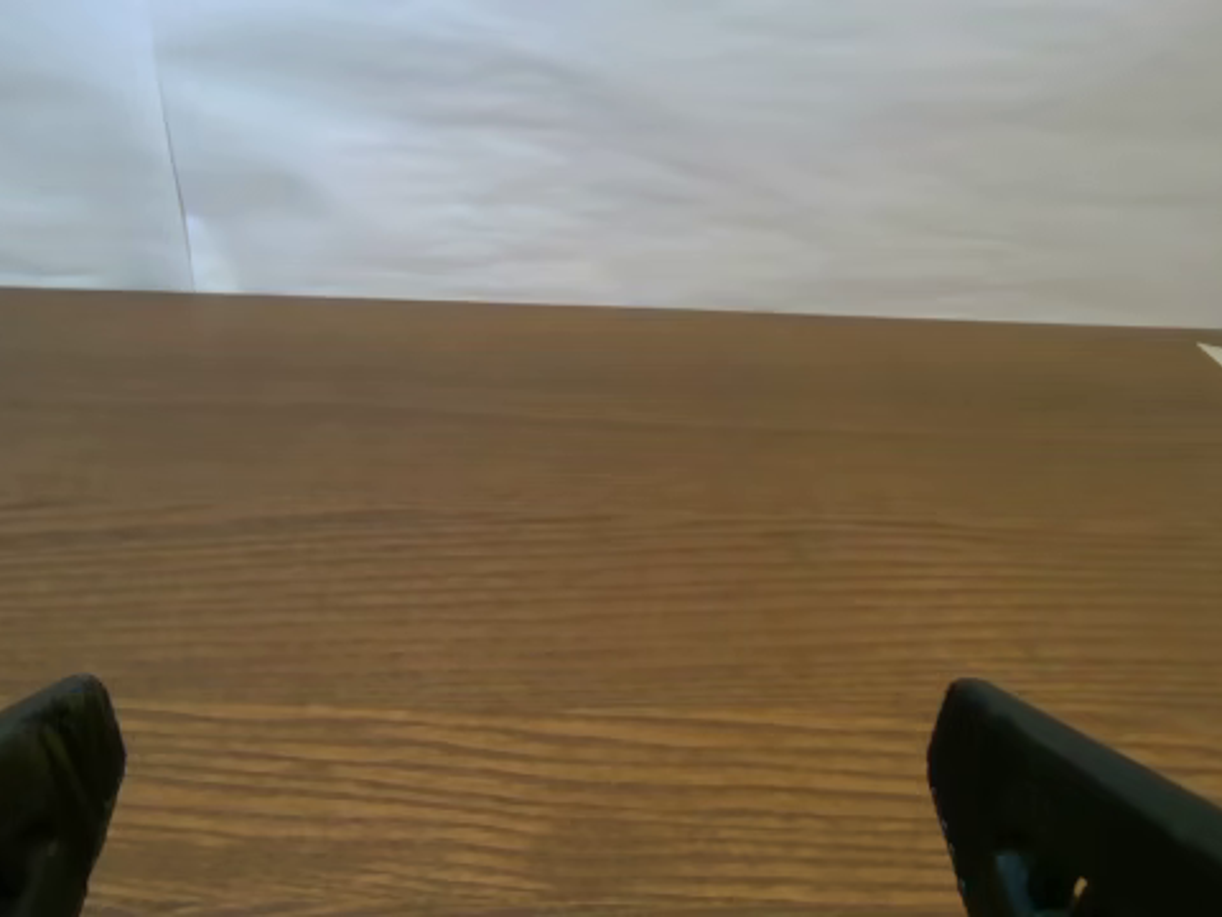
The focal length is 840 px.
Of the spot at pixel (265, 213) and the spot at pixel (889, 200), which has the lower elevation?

The spot at pixel (265, 213).

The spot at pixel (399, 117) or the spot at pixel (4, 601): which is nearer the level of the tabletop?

The spot at pixel (4, 601).

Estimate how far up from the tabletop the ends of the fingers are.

16.9 cm.

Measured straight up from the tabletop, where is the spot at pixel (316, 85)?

14.9 cm.

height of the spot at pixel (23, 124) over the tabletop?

11.7 cm.

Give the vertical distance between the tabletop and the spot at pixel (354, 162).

10.1 cm.

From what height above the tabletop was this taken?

24.9 cm.

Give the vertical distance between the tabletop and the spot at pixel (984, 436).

0.0 cm.

